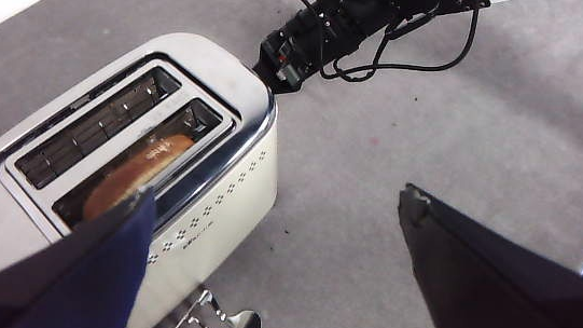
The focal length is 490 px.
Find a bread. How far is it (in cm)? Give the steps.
Pixel: (156, 155)
Opposite edges: (83, 211), (183, 134)
Size in the image = √((183 − 83)² + (211 − 134)²) = 126 px
Physical size ≈ 9.6 cm
Distance = focal length × physical size / size in the image = 490 × 9.6 / 126 = 37.3 cm
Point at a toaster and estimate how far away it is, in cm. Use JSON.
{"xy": [19, 194], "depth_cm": 36.4}
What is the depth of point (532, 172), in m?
0.58
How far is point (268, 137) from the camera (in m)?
0.42
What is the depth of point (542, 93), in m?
0.65
